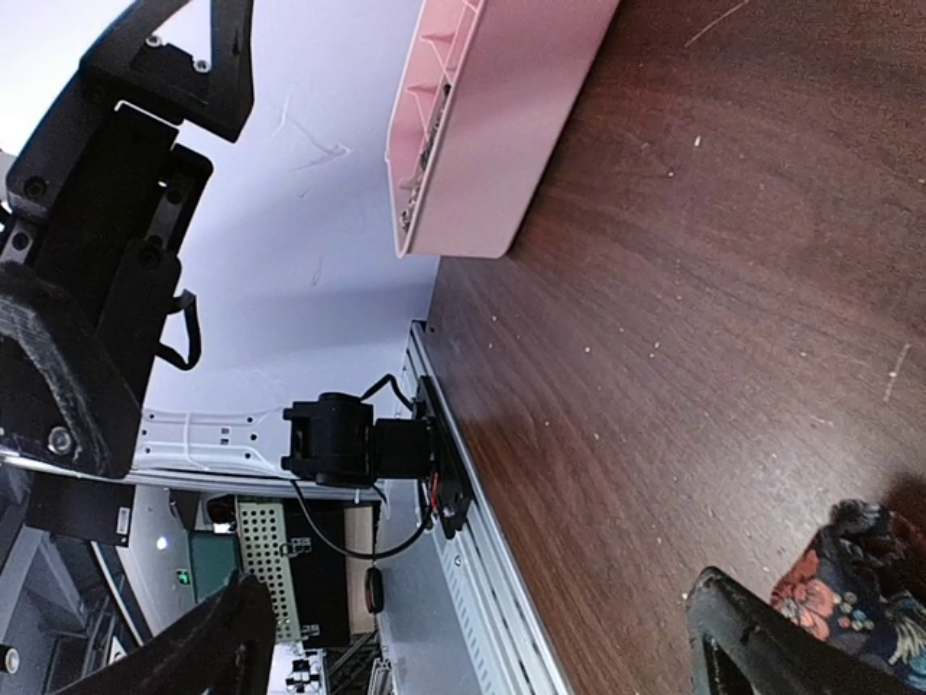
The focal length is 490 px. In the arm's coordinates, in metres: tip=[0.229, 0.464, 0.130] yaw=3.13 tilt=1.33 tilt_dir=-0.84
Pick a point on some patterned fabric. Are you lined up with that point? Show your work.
Patterned fabric: pixel (854, 590)
Going straight down, the gripper lands at: (804, 547)
Gap right in the image ≈ 0.036 m
Gap up in the image ≈ -0.009 m
Image right, in the arm's axes = (cos(yaw), sin(yaw)) = (cos(3.13), sin(3.13)) = (-1.000, 0.012)
Image up, in the arm's axes = (-sin(yaw), cos(yaw)) = (-0.012, -1.000)
Move = gap right · image right + gap up · image up = 0.036 · (-1.000, 0.012) + (-0.009) · (-0.012, -1.000) = (-0.036, 0.009) m
Goal = tip + move = (0.229, 0.464) + (-0.036, 0.009) = (0.193, 0.473) m
Distance to move = √((-0.036)² + 0.009²) = 0.037 m
Lined up (within 0.02 m)? 0.037 ≥ 0.02, so no
